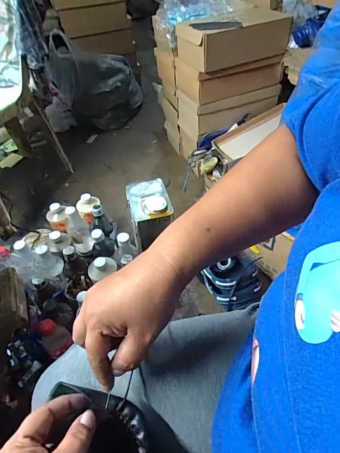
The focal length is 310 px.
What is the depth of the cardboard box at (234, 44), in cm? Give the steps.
Endpoints: (177, 51), (291, 26)
True size ≈ 36.9 cm
Apparent size = √((291 − 177)² + (51 − 26)²) = 117 px
Depth = focal length × true size / apparent size = 310 × 36.9 / 117 = 97.8 cm
